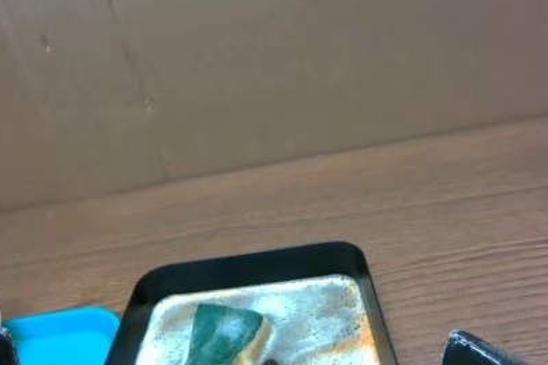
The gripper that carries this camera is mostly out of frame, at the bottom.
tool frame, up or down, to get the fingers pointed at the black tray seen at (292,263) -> Go down.
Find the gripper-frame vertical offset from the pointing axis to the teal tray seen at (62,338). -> It's 0.208 metres down.
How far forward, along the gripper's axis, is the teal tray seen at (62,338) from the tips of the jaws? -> The teal tray seen at (62,338): 0.226 metres.
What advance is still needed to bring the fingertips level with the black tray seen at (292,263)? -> 0.239 metres from the fingertips.
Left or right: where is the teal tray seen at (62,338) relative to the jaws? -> Left, as far as I can tell.
